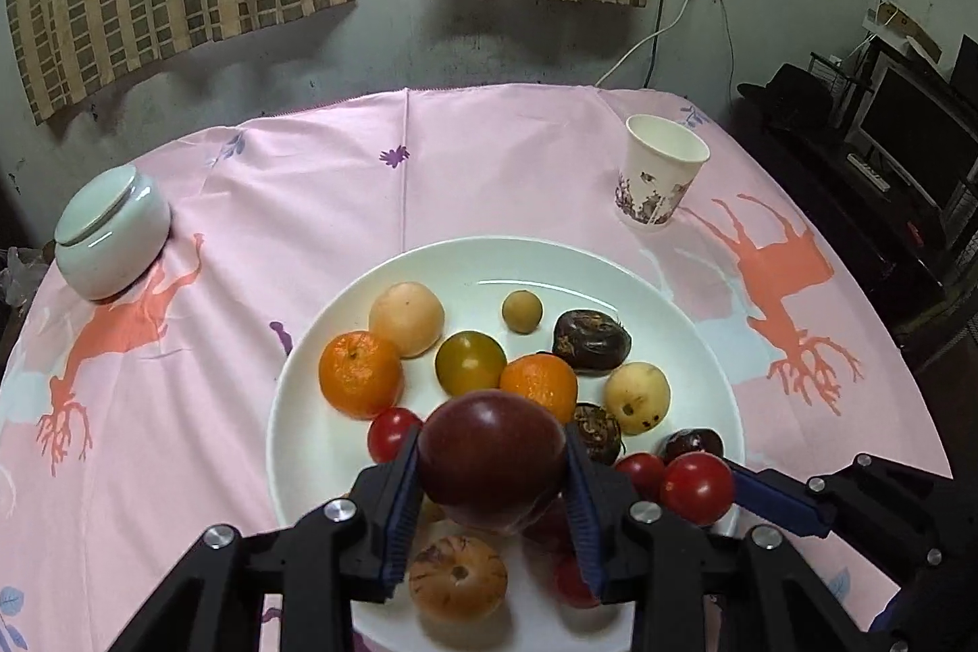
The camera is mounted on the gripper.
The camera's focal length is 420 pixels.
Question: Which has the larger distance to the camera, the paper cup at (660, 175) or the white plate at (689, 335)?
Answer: the paper cup

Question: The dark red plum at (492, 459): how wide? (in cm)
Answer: 3.7 cm

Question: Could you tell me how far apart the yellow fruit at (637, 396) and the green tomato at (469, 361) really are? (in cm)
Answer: 8.9 cm

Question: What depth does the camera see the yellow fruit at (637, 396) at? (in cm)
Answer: 20.4 cm

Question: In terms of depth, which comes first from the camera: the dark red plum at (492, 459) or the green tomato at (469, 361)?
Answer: the dark red plum

